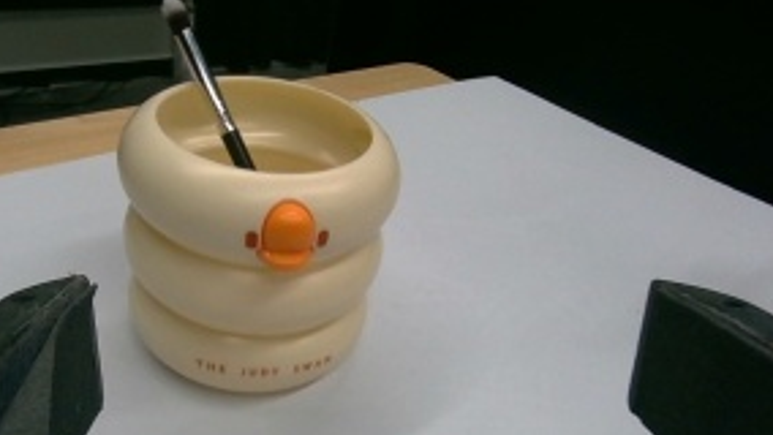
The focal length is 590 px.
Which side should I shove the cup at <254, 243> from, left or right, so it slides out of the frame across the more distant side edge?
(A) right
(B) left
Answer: (B)
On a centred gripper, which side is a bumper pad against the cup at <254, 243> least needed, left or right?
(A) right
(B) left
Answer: (A)
